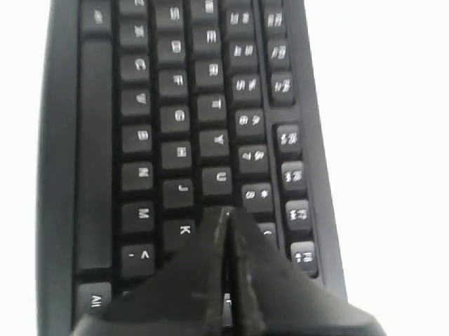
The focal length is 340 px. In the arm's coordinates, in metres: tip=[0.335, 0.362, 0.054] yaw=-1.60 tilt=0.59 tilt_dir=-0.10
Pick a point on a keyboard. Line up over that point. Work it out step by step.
Keyboard: at (179, 108)
Where the gripper would land: (220, 247)
Offset right in the image: about -0.023 m
Offset up in the image: about 0.068 m
Image right, in the arm's axes = (cos(yaw), sin(yaw)) = (cos(-1.60), sin(-1.60)) = (-0.029, -1.000)
Image up, in the arm's axes = (-sin(yaw), cos(yaw)) = (1.000, -0.029)
Move = offset right * image right + offset up * image up = -0.023 * (-0.029, -1.000) + 0.068 * (1.000, -0.029) = (0.069, 0.021) m
New position = tip + move = (0.335, 0.362) + (0.069, 0.021) = (0.404, 0.383) m
Distance to move = sqrt(0.069^2 + 0.021^2) = 0.072 m
Lined up before the move (within 0.02 m)? 0.072 >= 0.02, so no
